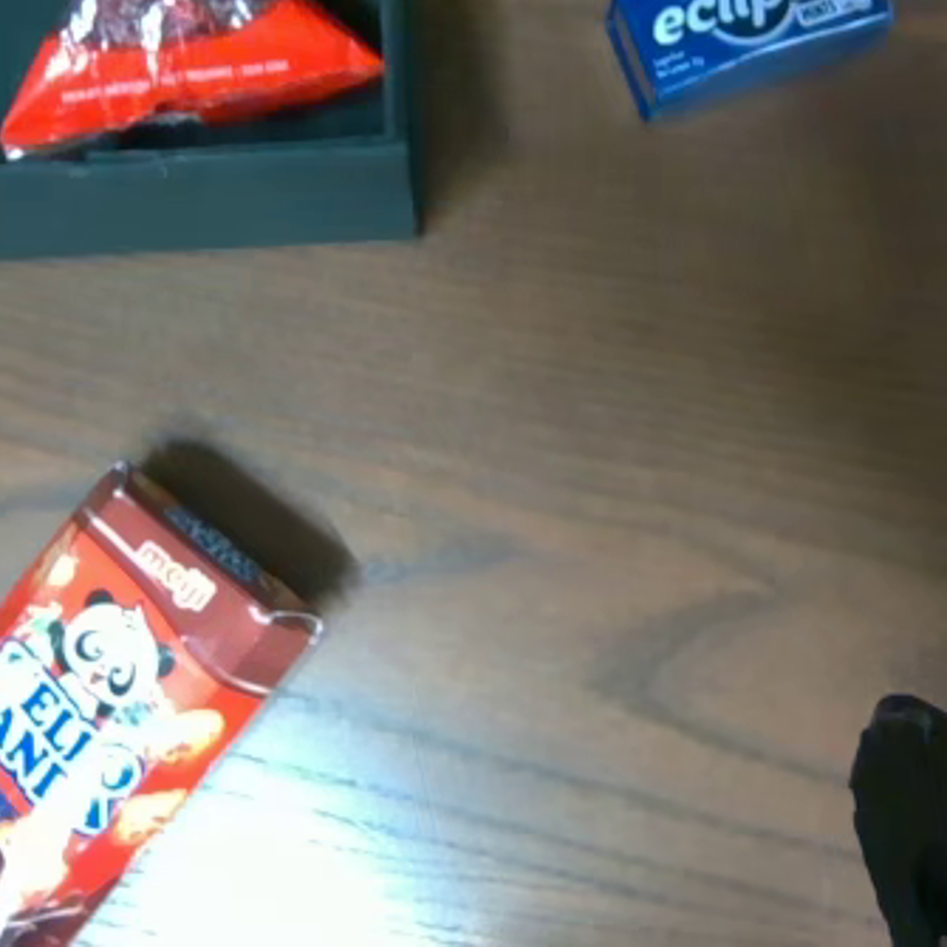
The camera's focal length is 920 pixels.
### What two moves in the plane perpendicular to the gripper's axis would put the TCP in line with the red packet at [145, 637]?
Left 2.8 inches, then down 3.2 inches.

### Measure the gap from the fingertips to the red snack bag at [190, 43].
Around 8.7 inches.

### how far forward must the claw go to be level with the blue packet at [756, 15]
Around 9.1 inches.

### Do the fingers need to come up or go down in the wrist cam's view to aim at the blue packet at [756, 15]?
Up.

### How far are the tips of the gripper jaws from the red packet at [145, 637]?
Around 6.6 inches.

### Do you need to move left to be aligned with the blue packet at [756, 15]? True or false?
False.

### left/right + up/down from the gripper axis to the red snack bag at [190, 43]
Left 2.4 inches, then up 2.5 inches.

